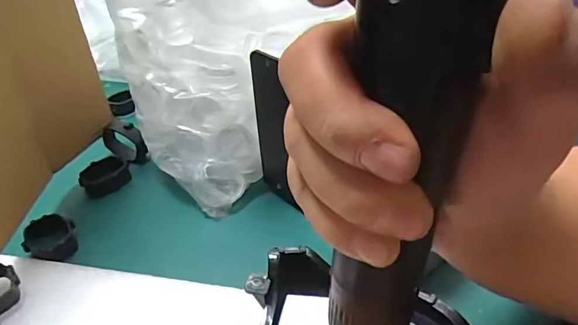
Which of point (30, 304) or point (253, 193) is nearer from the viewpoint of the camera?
point (30, 304)

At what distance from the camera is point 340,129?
0.117 metres

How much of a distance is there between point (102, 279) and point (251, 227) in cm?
13.7

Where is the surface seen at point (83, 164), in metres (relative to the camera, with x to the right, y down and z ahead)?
(-0.215, 0.002, 0.470)

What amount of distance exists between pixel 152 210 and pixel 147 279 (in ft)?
0.369

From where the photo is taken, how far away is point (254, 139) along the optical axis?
43.1cm

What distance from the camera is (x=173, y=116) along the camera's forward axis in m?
0.408

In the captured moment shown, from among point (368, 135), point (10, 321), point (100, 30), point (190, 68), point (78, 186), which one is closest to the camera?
point (368, 135)

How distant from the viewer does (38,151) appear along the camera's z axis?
0.424 m

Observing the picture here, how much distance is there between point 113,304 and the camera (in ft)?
1.114

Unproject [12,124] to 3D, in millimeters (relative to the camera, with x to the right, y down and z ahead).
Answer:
(-246, -34, 399)

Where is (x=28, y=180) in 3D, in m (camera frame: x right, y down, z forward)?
(-0.248, 0.018, 0.427)

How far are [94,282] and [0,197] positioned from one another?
0.141 meters

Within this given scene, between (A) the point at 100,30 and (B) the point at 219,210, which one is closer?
(B) the point at 219,210

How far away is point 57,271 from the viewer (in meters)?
0.367

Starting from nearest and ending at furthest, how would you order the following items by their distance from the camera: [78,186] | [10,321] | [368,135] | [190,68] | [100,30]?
[368,135], [10,321], [190,68], [78,186], [100,30]

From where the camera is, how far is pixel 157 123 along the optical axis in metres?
0.427

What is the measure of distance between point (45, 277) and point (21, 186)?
109mm

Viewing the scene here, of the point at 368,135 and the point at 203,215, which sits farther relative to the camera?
the point at 203,215

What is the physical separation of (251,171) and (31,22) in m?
0.275

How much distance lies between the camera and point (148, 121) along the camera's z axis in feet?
1.416

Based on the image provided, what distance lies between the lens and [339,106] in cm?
11.6
